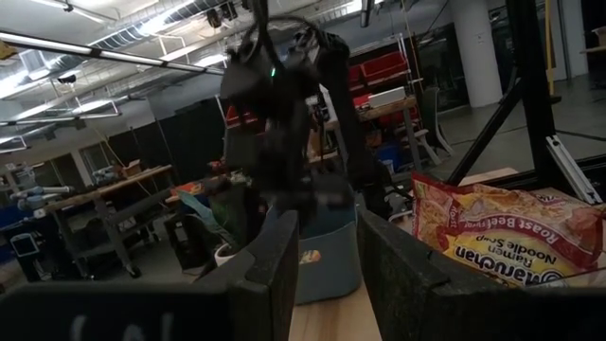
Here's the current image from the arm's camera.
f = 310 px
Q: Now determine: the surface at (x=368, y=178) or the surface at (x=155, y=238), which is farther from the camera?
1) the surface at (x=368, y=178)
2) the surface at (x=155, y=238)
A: 2) the surface at (x=155, y=238)
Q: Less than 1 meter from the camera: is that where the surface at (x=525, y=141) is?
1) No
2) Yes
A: 1) No
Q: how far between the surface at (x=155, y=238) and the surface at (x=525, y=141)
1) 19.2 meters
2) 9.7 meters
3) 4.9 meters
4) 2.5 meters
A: 3) 4.9 meters
